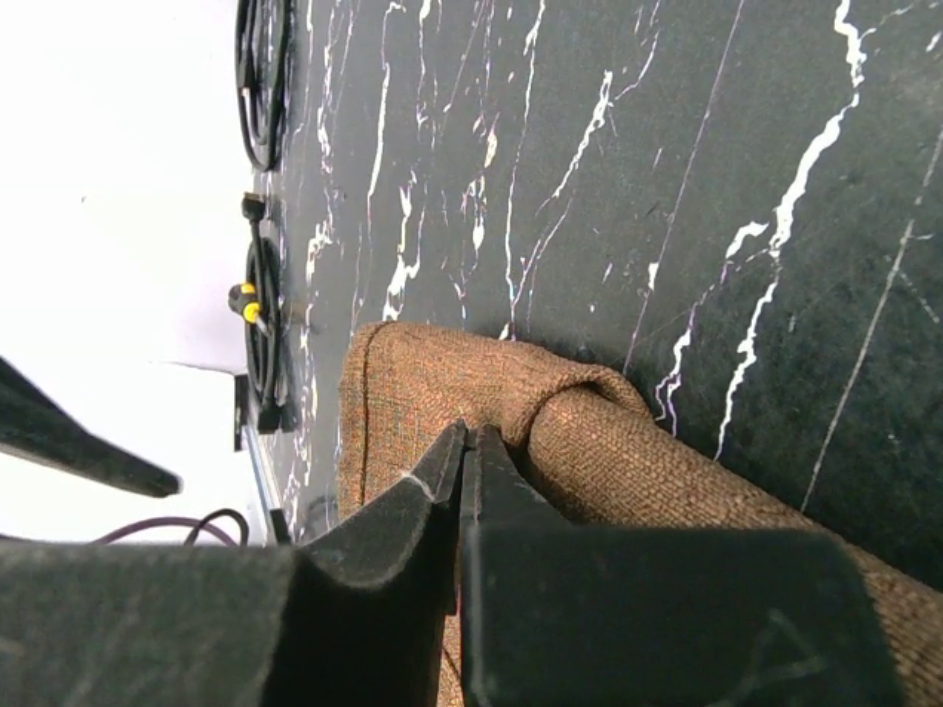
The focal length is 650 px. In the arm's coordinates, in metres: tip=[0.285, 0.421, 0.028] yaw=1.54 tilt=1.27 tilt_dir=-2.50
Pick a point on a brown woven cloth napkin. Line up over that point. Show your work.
Brown woven cloth napkin: at (429, 377)
Spot straight below the gripper: (515, 434)
Offset right in the picture ≈ -0.011 m
Offset up in the picture ≈ 0.014 m
Picture right, in the arm's axes = (cos(yaw), sin(yaw)) = (cos(1.54), sin(1.54)) = (0.031, 1.000)
Picture up, in the arm's axes = (-sin(yaw), cos(yaw)) = (-1.000, 0.031)
Move = offset right * picture right + offset up * picture up = -0.011 * (0.031, 1.000) + 0.014 * (-1.000, 0.031) = (-0.014, -0.011) m
New position = tip + move = (0.285, 0.421) + (-0.014, -0.011) = (0.271, 0.410) m
Length of the move = sqrt((-0.014)^2 + (-0.011)^2) = 0.018 m
Lined up before moving (within 0.02 m)? 0.018 < 0.02, so yes
